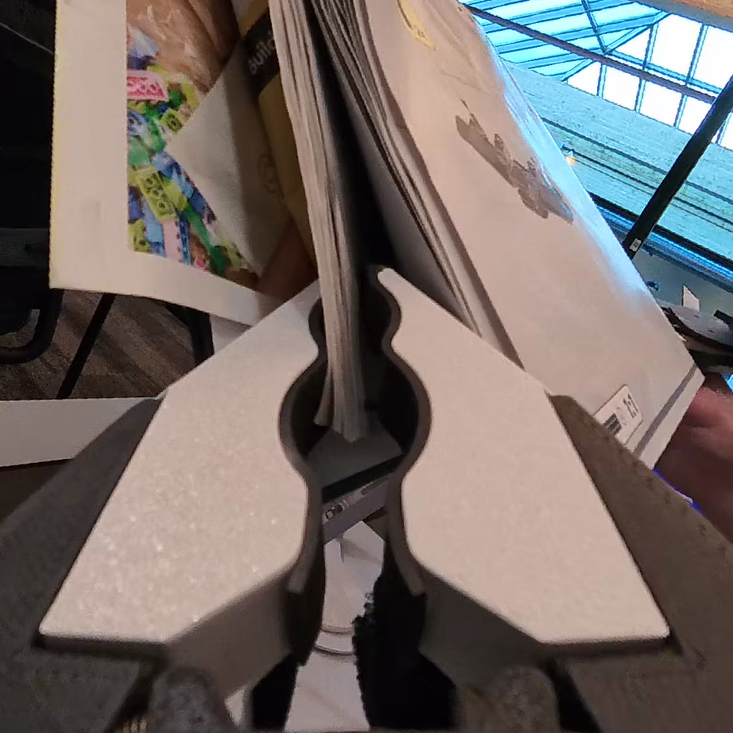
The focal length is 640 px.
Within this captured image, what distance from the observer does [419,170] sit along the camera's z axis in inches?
5.62

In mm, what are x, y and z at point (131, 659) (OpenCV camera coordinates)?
(-23, 28, 63)

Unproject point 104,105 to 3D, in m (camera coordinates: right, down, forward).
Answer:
(-0.048, -0.048, 0.115)

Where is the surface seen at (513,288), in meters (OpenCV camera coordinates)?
(0.042, -0.024, 0.184)

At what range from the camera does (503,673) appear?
67mm

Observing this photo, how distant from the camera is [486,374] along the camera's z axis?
9.9cm

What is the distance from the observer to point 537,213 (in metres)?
0.224

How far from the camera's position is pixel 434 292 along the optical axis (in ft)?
0.470

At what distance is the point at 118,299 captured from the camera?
8.102 feet

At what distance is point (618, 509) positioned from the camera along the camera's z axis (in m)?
0.078

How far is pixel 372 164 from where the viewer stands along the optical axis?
0.442 feet

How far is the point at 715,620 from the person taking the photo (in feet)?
0.219
